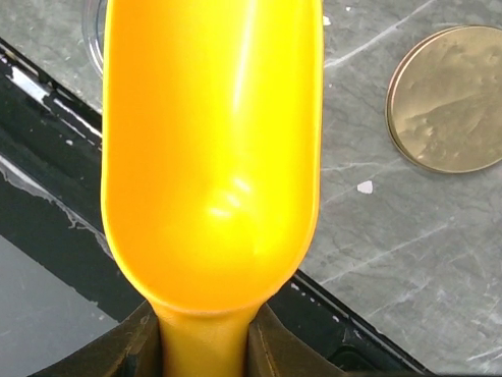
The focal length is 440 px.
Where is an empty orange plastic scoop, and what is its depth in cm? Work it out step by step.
Location: (214, 152)
Edge pixels: (108, 243), (310, 245)
Size in pixels = √((310 - 108)² + (245 - 243)²) = 202 px
True size ≈ 5.3 cm
Depth = focal length × true size / size in pixels = 440 × 5.3 / 202 = 11.5 cm
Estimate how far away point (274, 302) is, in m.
0.325
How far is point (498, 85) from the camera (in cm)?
25.1
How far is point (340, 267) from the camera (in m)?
0.311
